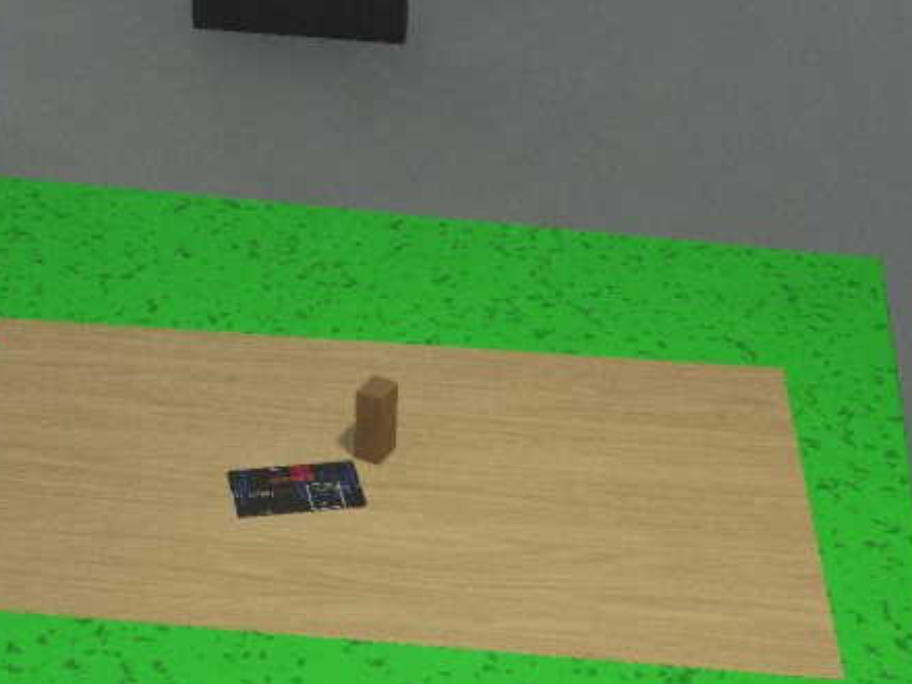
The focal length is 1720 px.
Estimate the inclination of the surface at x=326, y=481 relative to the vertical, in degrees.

approx. 90 deg

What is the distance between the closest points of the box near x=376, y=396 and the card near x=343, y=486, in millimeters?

approx. 5 mm

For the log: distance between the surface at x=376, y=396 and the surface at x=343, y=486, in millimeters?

approx. 63 mm

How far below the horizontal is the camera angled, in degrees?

approx. 30 deg

